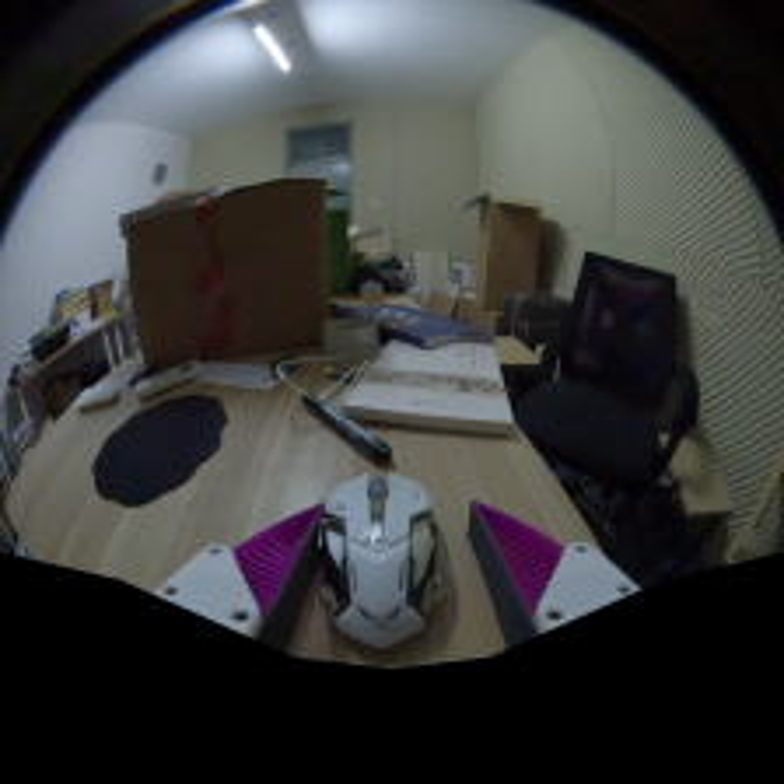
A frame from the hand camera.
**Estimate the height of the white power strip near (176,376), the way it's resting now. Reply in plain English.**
Its top is 1.6 centimeters up.

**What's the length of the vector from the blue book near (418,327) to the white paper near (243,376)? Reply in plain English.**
About 31.0 centimeters, straight-line.

